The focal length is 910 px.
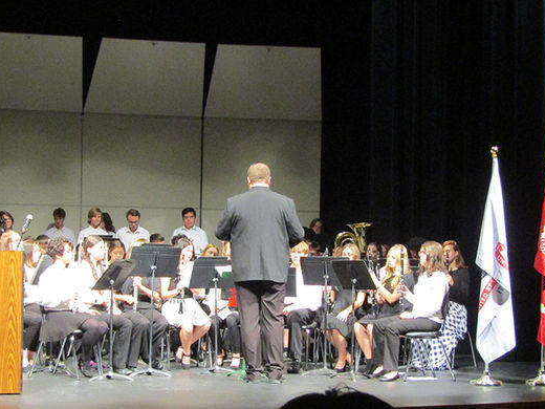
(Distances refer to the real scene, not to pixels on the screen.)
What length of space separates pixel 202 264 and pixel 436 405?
301 cm

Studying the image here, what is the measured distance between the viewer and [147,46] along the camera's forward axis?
504 inches

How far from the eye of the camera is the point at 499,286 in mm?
6847

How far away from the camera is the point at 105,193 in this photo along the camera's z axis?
13546 millimetres

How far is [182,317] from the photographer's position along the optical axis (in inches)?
319

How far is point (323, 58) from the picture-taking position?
1316cm

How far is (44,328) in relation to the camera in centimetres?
696

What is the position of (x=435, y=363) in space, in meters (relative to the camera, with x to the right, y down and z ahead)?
(1.40, 1.37, 7.80)

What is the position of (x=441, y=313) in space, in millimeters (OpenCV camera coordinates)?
(1327, 851, 7106)

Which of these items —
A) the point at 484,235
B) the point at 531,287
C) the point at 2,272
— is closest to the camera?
the point at 2,272

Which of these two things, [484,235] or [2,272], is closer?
[2,272]

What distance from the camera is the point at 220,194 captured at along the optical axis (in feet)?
45.6

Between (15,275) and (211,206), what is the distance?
8.08 m

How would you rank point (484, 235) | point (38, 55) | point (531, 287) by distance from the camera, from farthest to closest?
1. point (38, 55)
2. point (531, 287)
3. point (484, 235)

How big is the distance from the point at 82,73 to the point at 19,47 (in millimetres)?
984

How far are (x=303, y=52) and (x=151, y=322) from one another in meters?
6.84

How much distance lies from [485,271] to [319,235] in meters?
4.83

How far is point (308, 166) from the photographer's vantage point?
1412 cm

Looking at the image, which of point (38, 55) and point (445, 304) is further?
point (38, 55)

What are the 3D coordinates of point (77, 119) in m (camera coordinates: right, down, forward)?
(-2.93, -1.28, 13.58)

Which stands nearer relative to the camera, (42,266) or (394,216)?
(42,266)

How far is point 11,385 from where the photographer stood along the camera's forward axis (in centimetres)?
584

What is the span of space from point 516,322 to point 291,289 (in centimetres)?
234
